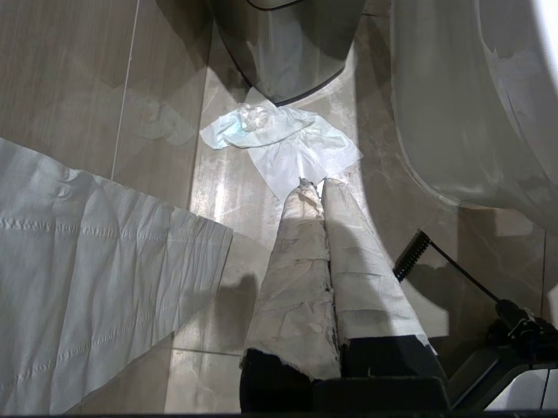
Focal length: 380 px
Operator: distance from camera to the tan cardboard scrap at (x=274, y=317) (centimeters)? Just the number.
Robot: not in this picture
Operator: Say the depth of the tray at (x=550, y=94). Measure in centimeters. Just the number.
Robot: not in frame
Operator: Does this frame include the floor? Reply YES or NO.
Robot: YES
